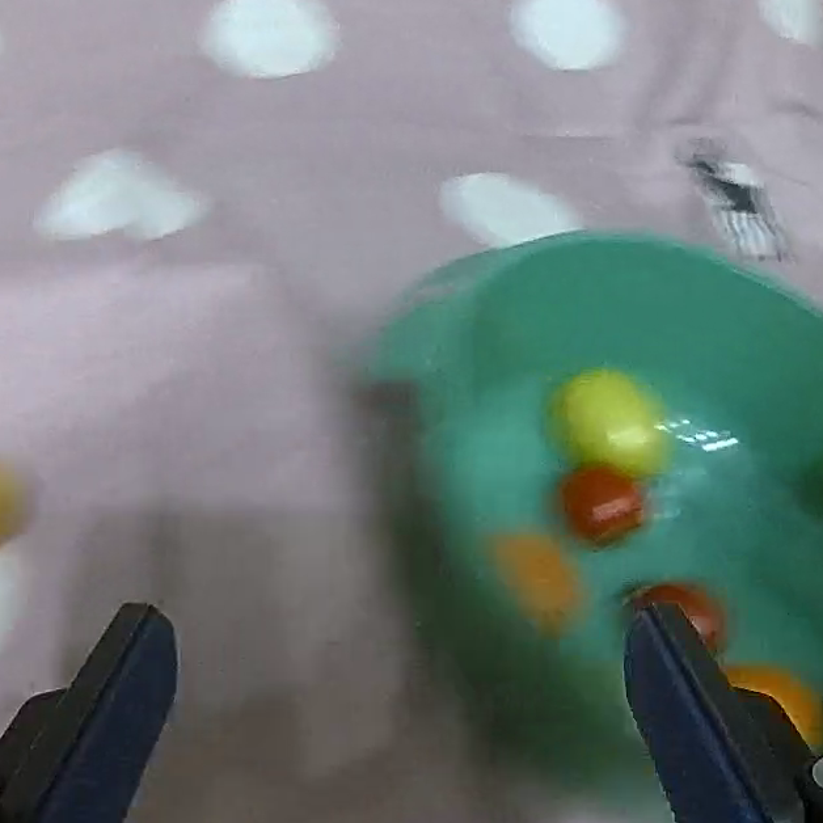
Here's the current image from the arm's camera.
Question: Should the camera swing left or right to carry the green bowl seen at 809,503 away from the centre of the view?
Answer: left

Question: Suppose the green bowl seen at 809,503 gets bumped rightward in the photo. Does that move it toward the centre?
Answer: no

